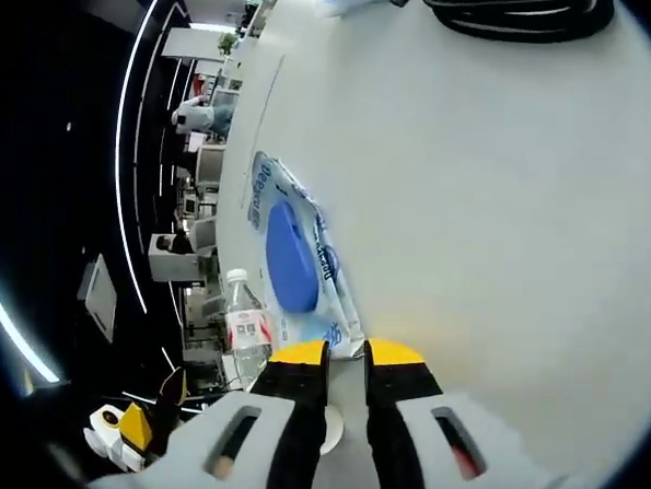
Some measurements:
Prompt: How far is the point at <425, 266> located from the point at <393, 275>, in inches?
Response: Approximately 0.8 in.

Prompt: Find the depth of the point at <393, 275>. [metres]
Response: Approximately 0.107 m.

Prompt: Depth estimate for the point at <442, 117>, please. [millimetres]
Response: Approximately 78 mm.

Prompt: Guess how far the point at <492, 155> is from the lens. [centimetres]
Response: Approximately 6.2 cm.

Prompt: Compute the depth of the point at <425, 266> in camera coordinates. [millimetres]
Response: Approximately 91 mm.

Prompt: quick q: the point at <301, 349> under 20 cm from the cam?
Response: Yes.

